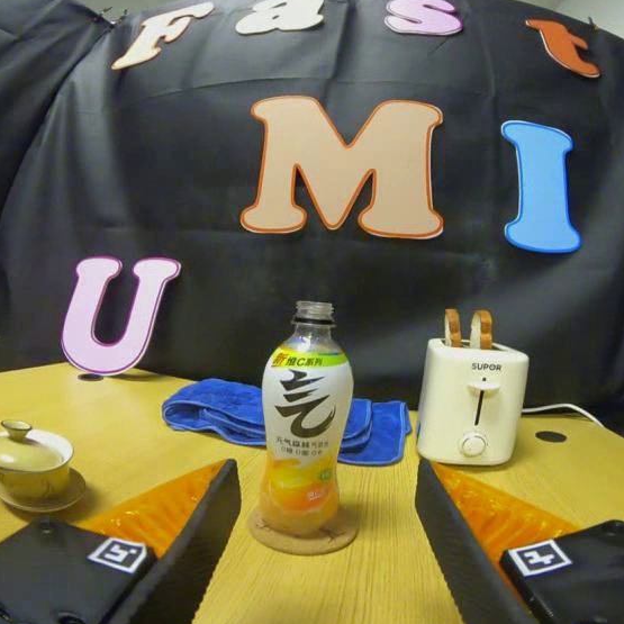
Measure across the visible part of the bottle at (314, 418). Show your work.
Real span: about 5.1 cm
Edges: (264, 417), (346, 419)
Apparent span = sqrt((346 - 264)^2 + (419 - 417)^2) = 82 px
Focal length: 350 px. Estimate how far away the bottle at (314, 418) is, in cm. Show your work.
Depth = focal length * real span / apparent span = 350 * 5.1 / 82 = 21.8 cm
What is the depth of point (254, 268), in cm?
64.6
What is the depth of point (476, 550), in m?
0.07
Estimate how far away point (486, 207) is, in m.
0.57
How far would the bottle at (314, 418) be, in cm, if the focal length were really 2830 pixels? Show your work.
Depth = focal length * real span / apparent span = 2830 * 5.1 / 82 = 176.0 cm
